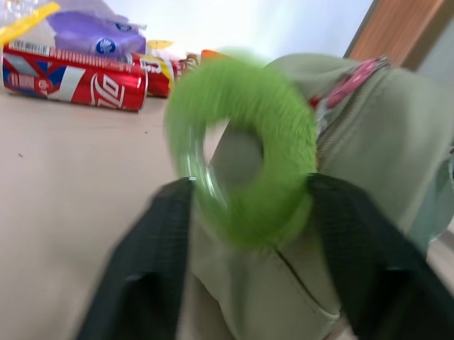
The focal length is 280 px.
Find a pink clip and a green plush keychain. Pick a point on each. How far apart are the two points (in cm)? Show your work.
Pink clip: pixel (352, 81), depth ≈ 10.8 cm
Green plush keychain: pixel (264, 214), depth ≈ 10.8 cm
Difference in the image plane ≈ 6.1 cm
Depth difference = 10.8 − 10.8 = 0.0 cm
Total distance = √(difference in the image plane² + depth difference²) = √(6.1² + 0.0²) = 6.1 cm
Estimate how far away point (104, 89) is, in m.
0.315
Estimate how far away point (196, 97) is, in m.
0.112
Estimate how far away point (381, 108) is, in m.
0.102
